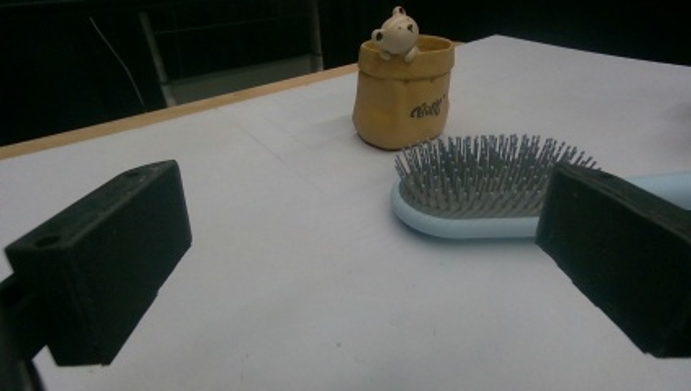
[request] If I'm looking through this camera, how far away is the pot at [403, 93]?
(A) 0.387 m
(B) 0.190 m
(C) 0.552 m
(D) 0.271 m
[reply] (D)
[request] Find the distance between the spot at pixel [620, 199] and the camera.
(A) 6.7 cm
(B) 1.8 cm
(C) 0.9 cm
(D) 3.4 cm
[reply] (A)
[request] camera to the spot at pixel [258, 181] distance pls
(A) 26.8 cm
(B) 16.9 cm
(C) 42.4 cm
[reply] (A)
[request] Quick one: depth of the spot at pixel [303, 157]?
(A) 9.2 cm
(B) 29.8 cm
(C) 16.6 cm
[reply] (B)
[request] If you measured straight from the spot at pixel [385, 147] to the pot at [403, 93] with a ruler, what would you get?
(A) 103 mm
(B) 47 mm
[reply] (B)
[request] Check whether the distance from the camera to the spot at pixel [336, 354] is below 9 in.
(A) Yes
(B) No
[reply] (A)
